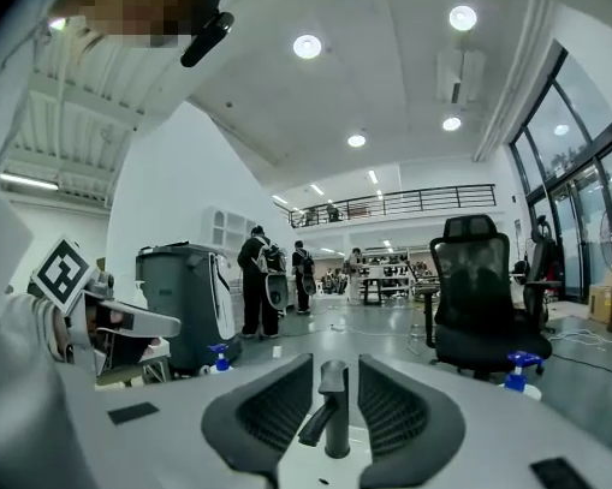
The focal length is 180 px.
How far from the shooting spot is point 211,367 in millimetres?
1189

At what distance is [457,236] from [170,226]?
3.00m

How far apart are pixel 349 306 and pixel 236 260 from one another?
2772mm

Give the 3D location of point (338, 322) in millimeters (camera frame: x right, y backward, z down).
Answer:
(518, -2817, 1298)

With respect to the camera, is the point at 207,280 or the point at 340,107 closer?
the point at 207,280

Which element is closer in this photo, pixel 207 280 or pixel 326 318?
pixel 207 280

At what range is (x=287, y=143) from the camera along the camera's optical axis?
19.844ft

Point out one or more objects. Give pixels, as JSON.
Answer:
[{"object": "faucet", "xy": [332, 409]}]

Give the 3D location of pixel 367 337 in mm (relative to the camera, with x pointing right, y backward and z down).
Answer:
(746, -2007, 1156)

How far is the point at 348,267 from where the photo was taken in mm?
4629

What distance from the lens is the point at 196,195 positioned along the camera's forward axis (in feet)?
8.50

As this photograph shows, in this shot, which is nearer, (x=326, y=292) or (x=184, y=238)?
(x=184, y=238)

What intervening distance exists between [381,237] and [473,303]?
214.87 inches

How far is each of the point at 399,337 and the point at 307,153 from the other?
6404 millimetres

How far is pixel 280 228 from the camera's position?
172.29 inches

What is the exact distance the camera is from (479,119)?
3362mm

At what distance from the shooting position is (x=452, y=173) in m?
4.75

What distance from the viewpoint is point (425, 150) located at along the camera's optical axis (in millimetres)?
5052
